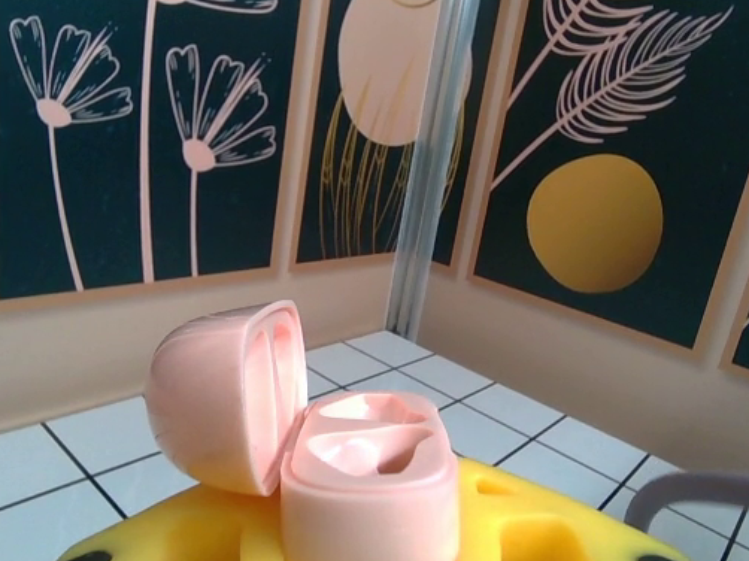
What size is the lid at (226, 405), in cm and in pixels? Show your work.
Physical size ≈ 2.2 cm
Edge pixels: (226, 312), (226, 490)
Apparent size = 490 - 312 = 178 px
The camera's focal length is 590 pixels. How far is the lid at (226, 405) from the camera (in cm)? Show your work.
Depth = focal length · physical size / apparent size = 590 · 2.2 / 178 = 7.3 cm
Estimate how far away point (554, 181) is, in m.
0.79
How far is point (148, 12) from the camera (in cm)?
53.8
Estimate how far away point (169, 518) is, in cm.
7.2
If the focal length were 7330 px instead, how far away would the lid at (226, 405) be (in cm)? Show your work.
Depth = focal length · physical size / apparent size = 7330 · 2.2 / 178 = 90.6 cm
